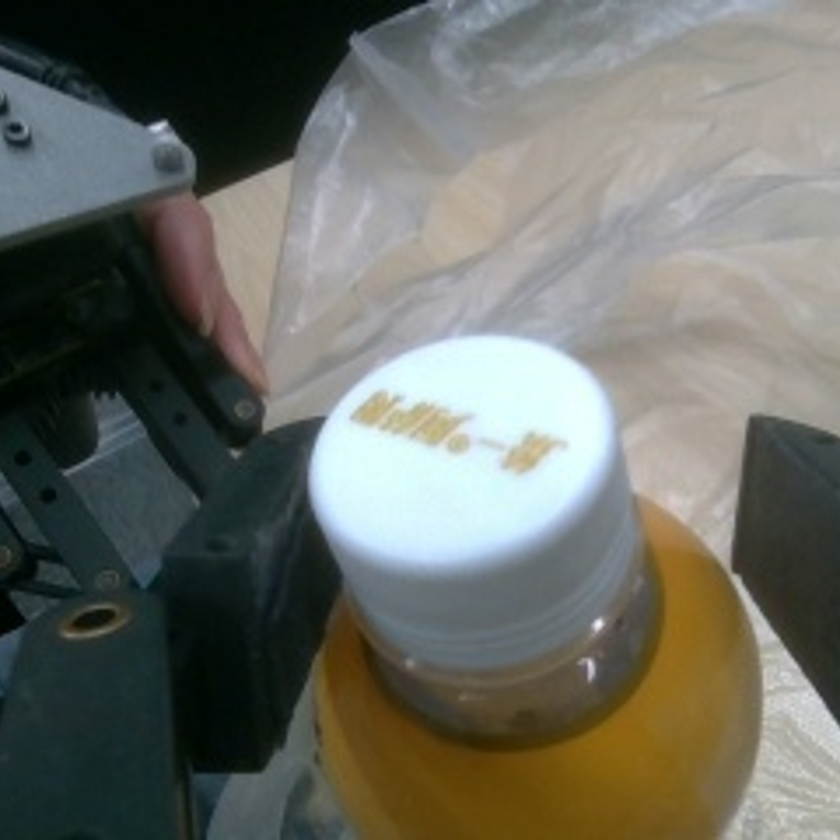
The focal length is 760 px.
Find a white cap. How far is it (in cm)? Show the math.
Pixel: (470, 488)
Opposite edges: (330, 540), (625, 466)
Size in pixels = √((625 - 330)² + (540 - 466)²) = 304 px
Actual size ≈ 2.7 cm
Distance = focal length · actual size / size in pixels = 760 · 2.7 / 304 = 6.8 cm
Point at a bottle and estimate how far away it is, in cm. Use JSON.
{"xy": [537, 698], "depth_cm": 6.3}
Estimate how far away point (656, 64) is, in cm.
23.3
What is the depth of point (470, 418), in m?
0.071
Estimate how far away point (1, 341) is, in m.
0.167
